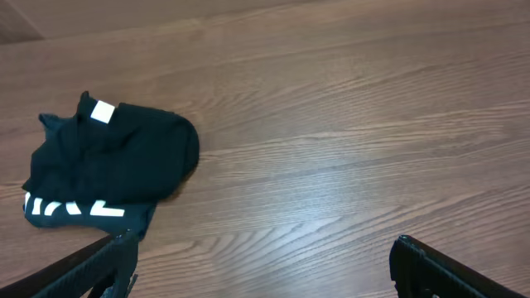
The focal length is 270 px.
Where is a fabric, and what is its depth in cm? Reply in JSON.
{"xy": [118, 162], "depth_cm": 44.1}
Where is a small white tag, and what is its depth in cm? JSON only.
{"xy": [103, 108], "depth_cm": 43.8}
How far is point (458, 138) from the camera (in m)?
0.513
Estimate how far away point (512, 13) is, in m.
0.643
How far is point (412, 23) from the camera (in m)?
0.640
